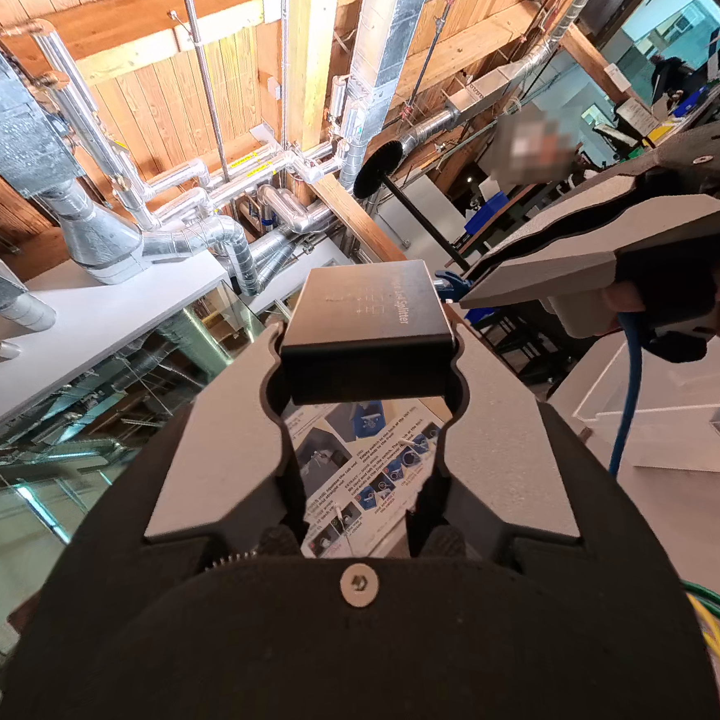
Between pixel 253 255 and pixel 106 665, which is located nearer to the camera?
pixel 106 665

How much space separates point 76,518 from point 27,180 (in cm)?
501.2

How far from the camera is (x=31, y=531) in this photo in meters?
4.055

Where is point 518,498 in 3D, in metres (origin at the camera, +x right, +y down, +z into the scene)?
(0.032, 0.028, 0.065)

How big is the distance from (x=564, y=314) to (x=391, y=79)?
10.911ft

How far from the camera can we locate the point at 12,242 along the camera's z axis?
8.295ft

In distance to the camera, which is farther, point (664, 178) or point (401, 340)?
point (664, 178)

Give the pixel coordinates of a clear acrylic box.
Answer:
[667,417]

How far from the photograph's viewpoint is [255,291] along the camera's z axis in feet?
11.945

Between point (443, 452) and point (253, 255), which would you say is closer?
point (443, 452)

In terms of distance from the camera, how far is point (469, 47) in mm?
4191

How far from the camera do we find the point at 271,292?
4.228 metres

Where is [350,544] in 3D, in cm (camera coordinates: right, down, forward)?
(-1.1, 25.5, 46.2)

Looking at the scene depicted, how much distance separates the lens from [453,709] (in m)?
0.040

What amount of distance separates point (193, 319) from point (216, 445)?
4.520 metres

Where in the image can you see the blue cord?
(632, 393)

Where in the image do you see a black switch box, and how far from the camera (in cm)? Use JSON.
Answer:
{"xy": [360, 306], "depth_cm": 13.9}

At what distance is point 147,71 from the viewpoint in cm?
222.7

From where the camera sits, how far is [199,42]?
6.068 ft

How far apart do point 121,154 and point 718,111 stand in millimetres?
5625
